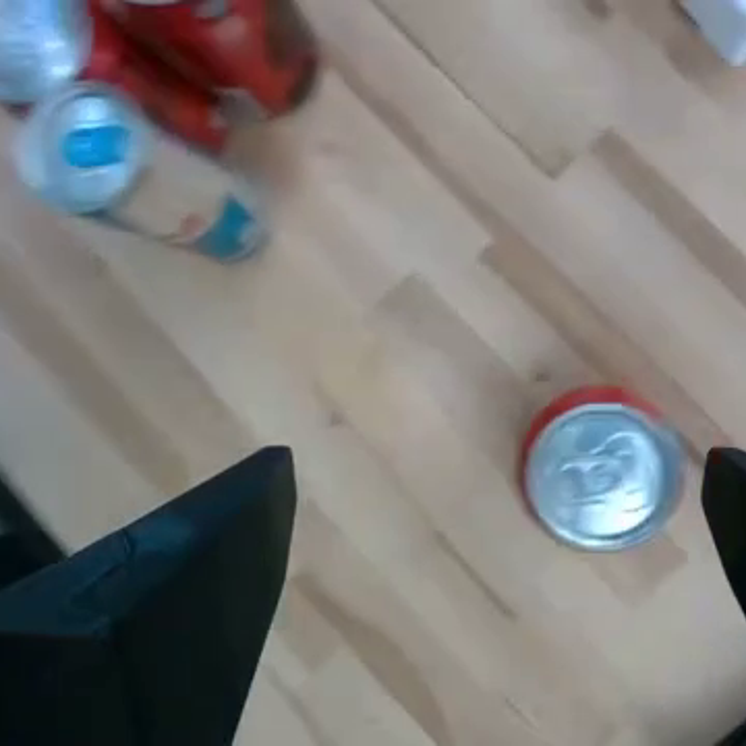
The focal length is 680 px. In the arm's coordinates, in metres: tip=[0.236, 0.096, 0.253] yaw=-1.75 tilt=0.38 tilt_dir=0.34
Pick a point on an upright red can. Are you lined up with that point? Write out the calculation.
Upright red can: at (606, 471)
Where the gripper would land: (558, 407)
Error right in the image ~ 0.017 m
Error up in the image ~ -0.022 m
Image right, in the arm's axes = (cos(yaw), sin(yaw)) = (cos(-1.75), sin(-1.75)) = (-0.178, -0.984)
Image up, in the arm's axes = (-sin(yaw), cos(yaw)) = (0.984, -0.178)
Move = error right * image right + error up * image up = 0.017 * (-0.178, -0.984) + (-0.022) * (0.984, -0.178) = (-0.025, -0.013) m
New position = tip + move = (0.236, 0.096) + (-0.025, -0.013) = (0.211, 0.083) m
Length of the move = sqrt((-0.025)**2 + (-0.013)**2) = 0.028 m
Lined up (within 0.02 m)? 0.028 >= 0.02, so no
